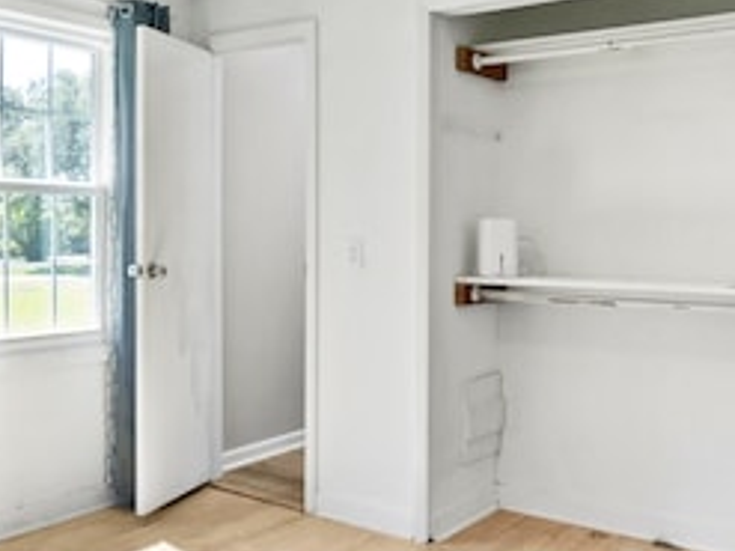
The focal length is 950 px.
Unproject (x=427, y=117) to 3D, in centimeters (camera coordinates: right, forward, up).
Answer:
(22, 368, 62)

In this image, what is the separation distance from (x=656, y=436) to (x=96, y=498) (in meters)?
2.32

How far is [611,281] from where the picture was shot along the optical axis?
3.69 m

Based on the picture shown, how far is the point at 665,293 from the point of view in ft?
11.8

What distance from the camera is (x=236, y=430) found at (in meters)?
4.98

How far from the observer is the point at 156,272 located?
396 cm

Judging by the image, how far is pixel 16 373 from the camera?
145 inches

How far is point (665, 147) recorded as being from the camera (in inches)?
148

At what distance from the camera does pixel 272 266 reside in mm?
5132

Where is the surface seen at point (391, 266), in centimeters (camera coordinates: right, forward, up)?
(9, 382, 4)

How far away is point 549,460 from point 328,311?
3.68 ft

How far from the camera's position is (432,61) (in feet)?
12.2

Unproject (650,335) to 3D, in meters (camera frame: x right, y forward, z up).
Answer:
(1.11, 3.83, -0.23)

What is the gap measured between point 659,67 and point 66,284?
8.40 feet

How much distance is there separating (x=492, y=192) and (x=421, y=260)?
62cm

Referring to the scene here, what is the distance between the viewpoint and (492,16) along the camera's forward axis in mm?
4151

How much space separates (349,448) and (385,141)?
1.28m

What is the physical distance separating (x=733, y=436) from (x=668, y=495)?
35cm
